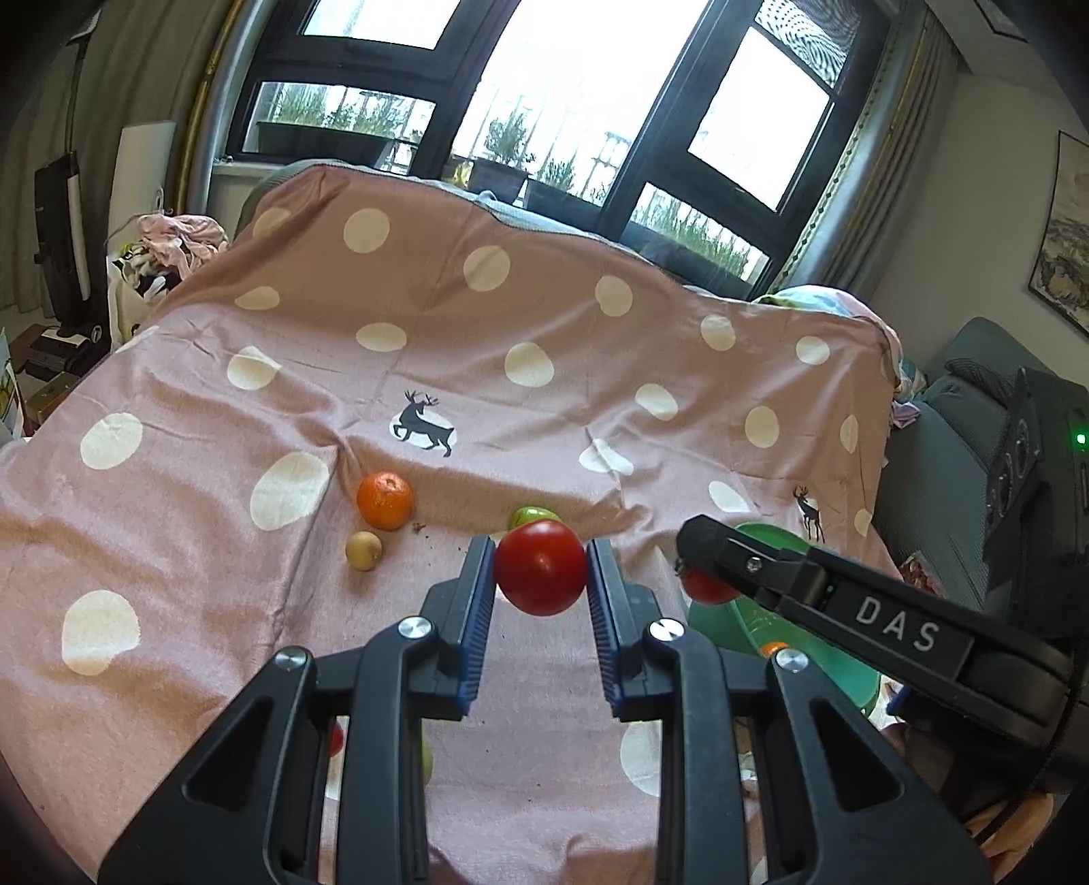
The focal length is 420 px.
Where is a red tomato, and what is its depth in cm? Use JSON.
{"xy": [542, 569], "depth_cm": 11.1}
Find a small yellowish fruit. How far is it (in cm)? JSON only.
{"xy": [365, 550], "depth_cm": 24.9}
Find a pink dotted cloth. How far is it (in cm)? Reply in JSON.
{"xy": [205, 423], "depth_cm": 27.1}
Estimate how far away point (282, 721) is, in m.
0.05
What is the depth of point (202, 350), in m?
0.33
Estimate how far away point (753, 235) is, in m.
1.19
